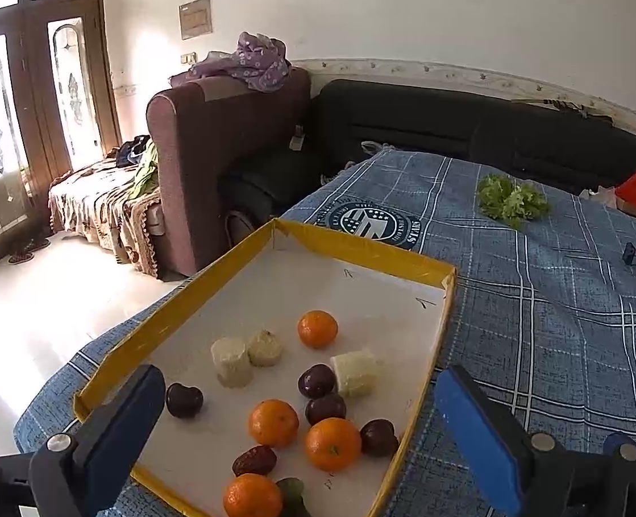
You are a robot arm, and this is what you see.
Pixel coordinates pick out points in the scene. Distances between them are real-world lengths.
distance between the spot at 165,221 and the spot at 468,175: 131 cm
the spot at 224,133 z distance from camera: 138 cm
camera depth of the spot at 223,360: 26 cm
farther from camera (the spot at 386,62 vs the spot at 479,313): The spot at 386,62
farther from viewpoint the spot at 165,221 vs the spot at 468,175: The spot at 165,221
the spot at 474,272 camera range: 41 cm
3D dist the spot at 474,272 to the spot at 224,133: 126 cm
